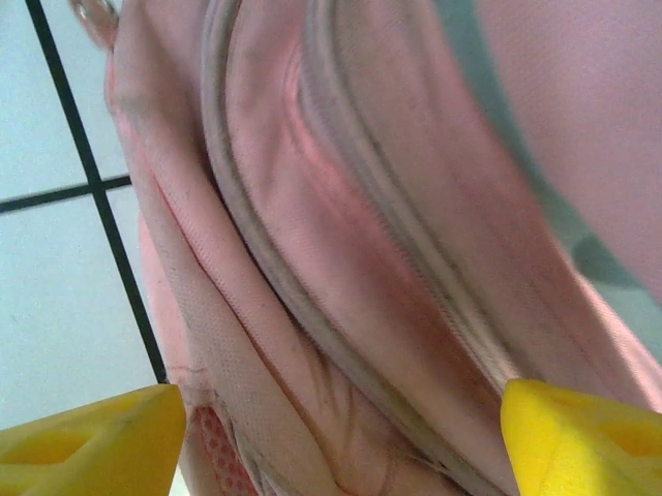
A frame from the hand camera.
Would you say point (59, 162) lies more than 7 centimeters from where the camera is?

yes

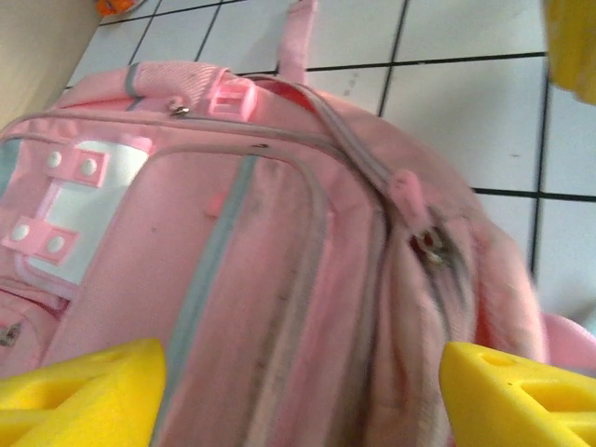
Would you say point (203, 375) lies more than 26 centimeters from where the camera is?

no

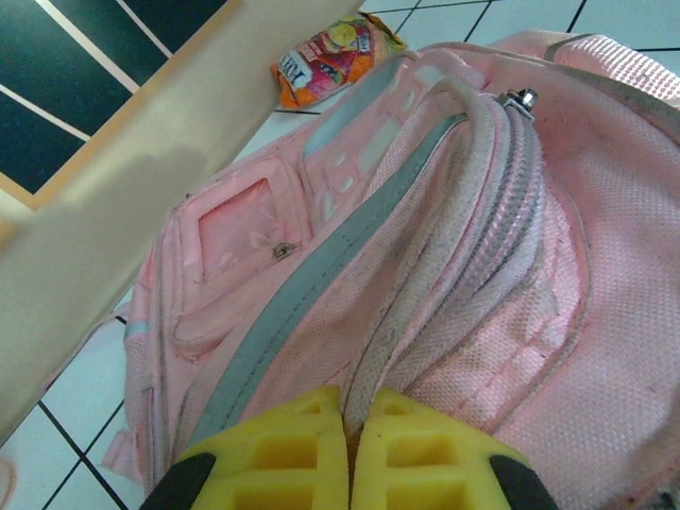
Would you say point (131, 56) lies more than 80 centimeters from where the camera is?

no

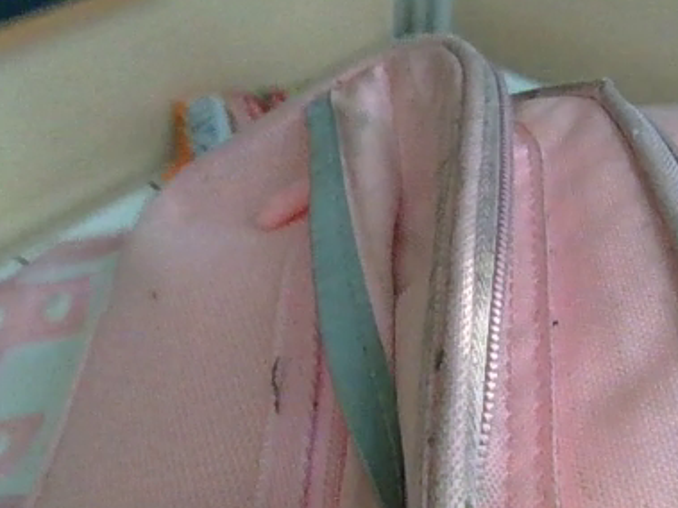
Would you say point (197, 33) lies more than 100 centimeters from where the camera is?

no

